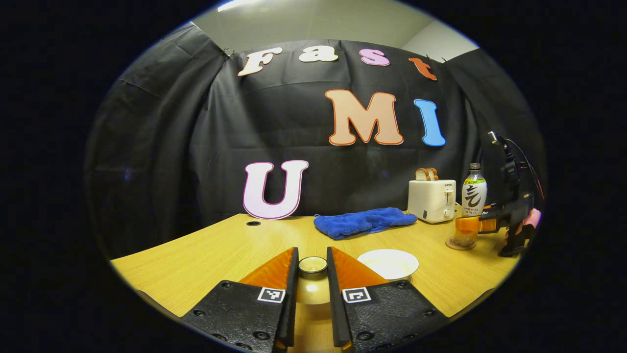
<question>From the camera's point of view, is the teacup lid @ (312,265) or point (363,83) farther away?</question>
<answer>Point (363,83).</answer>
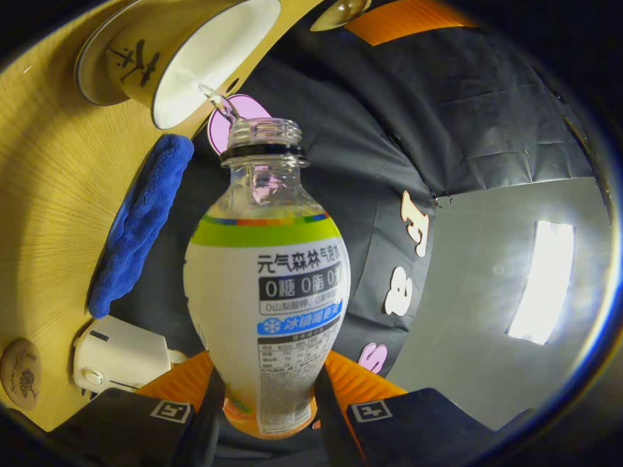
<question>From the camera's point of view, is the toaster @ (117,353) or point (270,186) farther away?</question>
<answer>The toaster @ (117,353).</answer>
